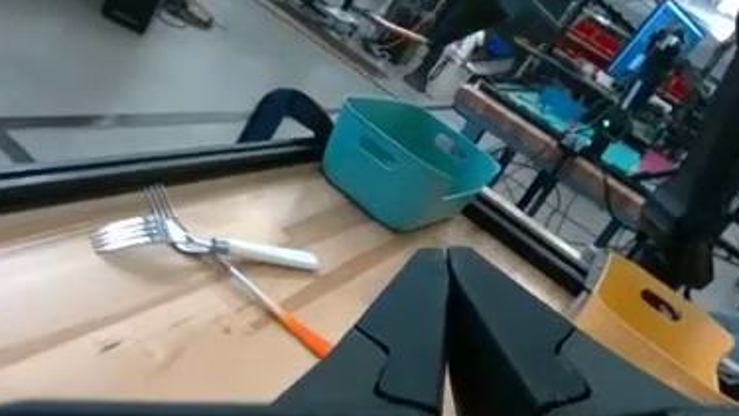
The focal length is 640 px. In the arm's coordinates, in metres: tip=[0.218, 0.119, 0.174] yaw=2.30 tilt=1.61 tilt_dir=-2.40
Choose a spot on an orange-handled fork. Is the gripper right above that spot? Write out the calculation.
Orange-handled fork: at (158, 200)
Going straight down, the gripper lands: below the image
Gap right in the image ≈ -0.103 m
Gap up in the image ≈ 0.328 m
Image right, in the arm's axes = (cos(yaw), sin(yaw)) = (cos(2.30), sin(2.30)) = (-0.666, 0.746)
Image up, in the arm's axes = (-sin(yaw), cos(yaw)) = (-0.746, -0.666)
Move = gap right · image right + gap up · image up = -0.103 · (-0.666, 0.746) + 0.328 · (-0.746, -0.666) = (-0.176, -0.295) m
New position = tip + move = (0.218, 0.119) + (-0.176, -0.295) = (0.042, -0.176) m
Distance to move = √((-0.176)² + (-0.295)²) = 0.344 m
Lined up (within 0.02 m)? 0.344 ≥ 0.02, so no
